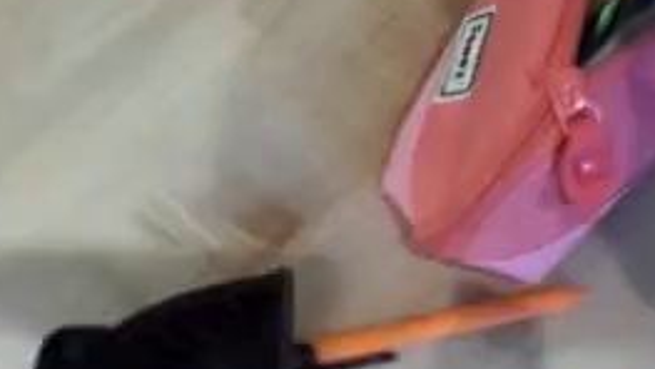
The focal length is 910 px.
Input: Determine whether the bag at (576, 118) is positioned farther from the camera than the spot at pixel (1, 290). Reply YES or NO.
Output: NO.
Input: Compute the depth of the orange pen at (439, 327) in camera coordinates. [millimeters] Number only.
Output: 354
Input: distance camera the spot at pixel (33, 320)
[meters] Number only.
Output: 0.327
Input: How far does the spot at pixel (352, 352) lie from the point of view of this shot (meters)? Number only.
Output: 0.345
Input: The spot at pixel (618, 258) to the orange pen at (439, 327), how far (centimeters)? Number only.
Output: 8.6
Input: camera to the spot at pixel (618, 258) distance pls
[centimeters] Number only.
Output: 38.3
